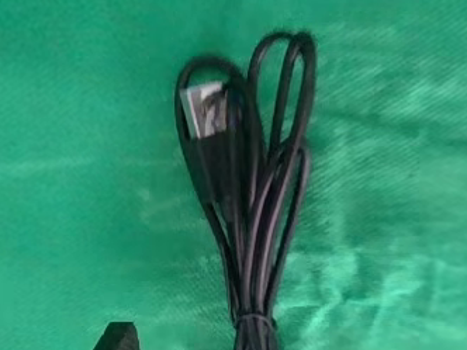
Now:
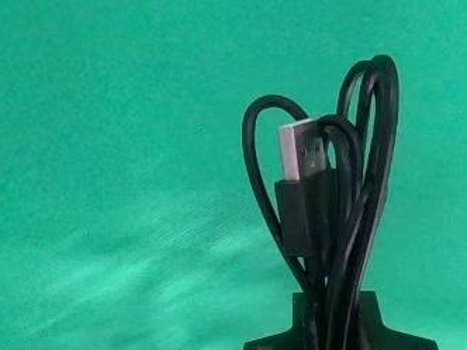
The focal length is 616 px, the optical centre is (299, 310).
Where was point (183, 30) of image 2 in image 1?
out of view
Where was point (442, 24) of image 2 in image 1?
out of view
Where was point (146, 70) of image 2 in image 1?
out of view
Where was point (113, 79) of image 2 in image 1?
out of view
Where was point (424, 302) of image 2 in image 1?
out of view
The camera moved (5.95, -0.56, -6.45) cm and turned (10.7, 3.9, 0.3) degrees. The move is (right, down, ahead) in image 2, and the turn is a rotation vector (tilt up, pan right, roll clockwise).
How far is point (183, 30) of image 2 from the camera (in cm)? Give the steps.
Match in image 1: out of view, so can't triangulate
Estimated depth: about 22.7 cm
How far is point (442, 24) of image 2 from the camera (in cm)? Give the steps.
Match in image 1: out of view, so can't triangulate
Estimated depth: about 24.4 cm
